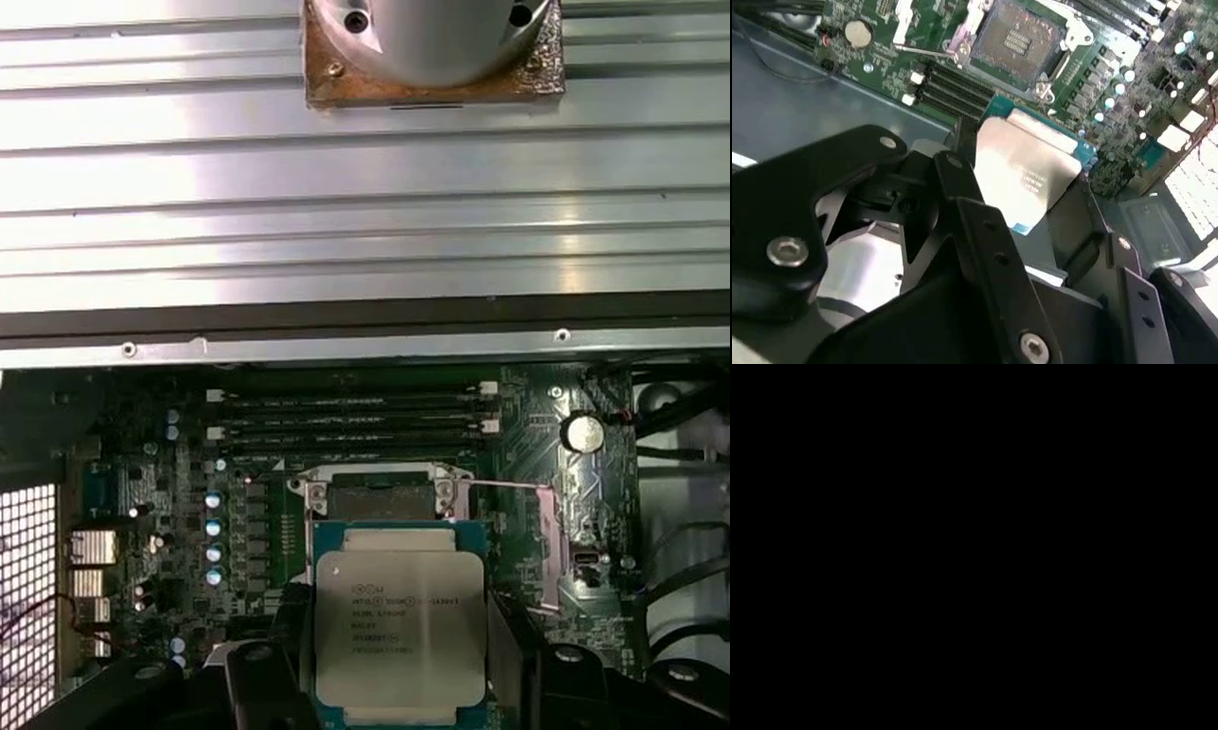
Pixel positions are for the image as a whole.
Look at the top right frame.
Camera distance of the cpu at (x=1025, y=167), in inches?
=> 5.8 in
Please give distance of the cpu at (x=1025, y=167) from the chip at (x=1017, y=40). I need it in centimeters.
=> 17.9 cm
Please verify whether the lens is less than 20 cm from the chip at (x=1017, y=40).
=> No
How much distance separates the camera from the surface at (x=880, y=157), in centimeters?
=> 9.9 cm
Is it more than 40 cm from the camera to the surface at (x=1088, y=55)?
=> No
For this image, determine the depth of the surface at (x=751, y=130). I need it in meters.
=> 0.217 m
